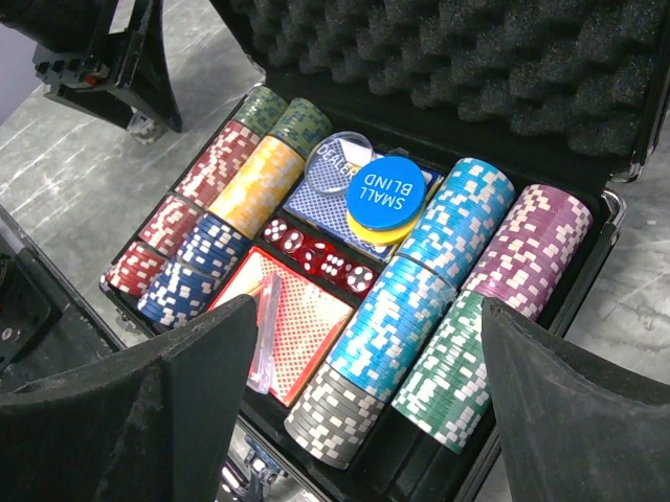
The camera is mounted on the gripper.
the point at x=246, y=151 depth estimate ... 0.34 metres
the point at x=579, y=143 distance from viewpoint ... 0.22 metres
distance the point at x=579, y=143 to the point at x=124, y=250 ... 0.31 metres
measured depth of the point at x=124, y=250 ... 0.35 metres
